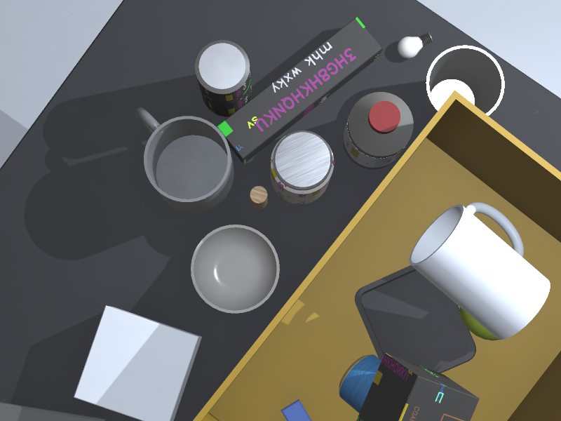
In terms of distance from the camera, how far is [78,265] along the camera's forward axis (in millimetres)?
1316

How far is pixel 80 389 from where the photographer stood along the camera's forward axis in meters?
1.24

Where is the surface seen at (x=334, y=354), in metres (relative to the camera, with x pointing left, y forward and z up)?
(-0.056, 1.306, -0.151)

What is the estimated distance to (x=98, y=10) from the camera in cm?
205.2

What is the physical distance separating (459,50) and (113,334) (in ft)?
1.46

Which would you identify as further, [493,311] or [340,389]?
[340,389]

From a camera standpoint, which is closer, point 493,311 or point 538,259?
point 493,311

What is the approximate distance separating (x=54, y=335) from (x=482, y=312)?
46.0cm

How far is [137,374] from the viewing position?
1.24 meters

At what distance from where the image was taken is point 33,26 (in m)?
2.05

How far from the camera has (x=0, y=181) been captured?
1325 mm

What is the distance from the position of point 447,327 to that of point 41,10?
108.3 centimetres

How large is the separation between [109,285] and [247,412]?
0.20 meters

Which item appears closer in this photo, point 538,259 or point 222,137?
point 222,137

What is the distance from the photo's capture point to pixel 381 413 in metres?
1.13

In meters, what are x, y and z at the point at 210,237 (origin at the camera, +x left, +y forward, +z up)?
(0.073, 1.294, -0.028)

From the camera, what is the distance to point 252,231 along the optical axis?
1.29 meters
